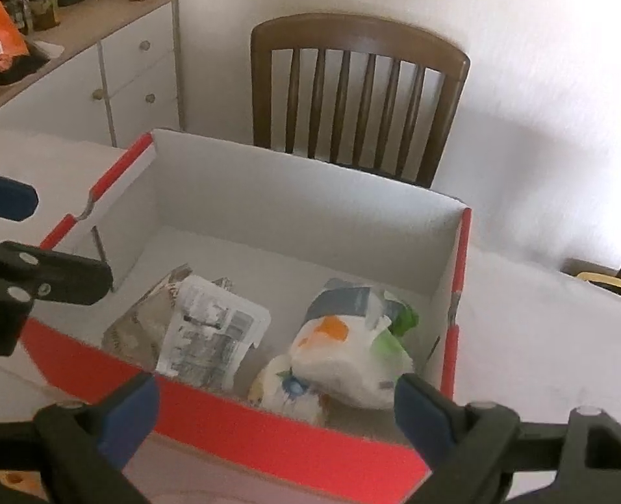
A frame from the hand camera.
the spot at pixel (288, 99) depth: 1037 mm.
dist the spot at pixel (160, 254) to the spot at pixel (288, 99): 696 mm.
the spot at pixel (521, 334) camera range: 409 mm.
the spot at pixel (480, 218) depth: 1216 mm.
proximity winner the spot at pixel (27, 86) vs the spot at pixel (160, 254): The spot at pixel (160, 254).
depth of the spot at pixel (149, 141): 395 mm.
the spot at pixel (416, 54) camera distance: 917 mm.
